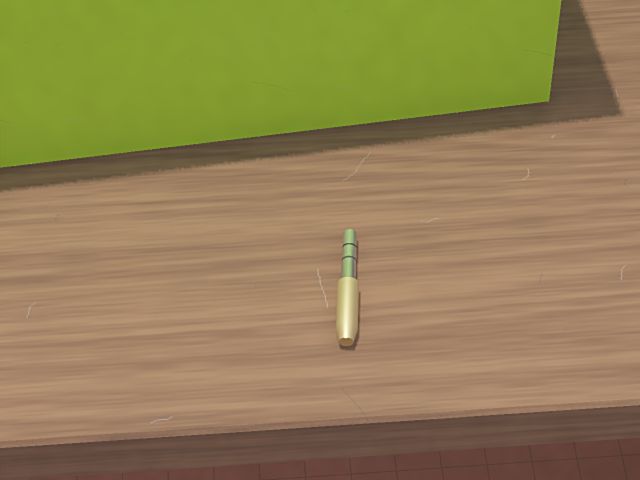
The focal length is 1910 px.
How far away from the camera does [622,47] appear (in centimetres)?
93.9

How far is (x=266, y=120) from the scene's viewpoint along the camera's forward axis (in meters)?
0.89

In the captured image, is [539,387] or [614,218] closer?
[539,387]

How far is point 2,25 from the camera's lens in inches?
32.29

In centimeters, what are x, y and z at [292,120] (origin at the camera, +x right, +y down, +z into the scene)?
(-1.3, -5.6, 89.3)

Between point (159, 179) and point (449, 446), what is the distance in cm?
18.7

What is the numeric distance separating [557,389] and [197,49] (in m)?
0.22

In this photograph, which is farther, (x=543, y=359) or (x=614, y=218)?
(x=614, y=218)

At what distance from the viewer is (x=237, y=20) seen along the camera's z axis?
33.08 inches

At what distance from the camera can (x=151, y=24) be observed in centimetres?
83.4

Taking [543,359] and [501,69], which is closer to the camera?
[543,359]

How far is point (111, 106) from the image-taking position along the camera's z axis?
2.845ft

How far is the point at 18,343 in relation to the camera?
2.690 feet

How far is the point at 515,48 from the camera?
2.892 feet

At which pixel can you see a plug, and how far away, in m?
(347,291), 0.826 m

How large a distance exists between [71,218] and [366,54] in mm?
154

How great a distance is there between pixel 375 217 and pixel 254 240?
0.06 meters

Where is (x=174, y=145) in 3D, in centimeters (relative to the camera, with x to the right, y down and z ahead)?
(-6.8, -4.4, 89.3)
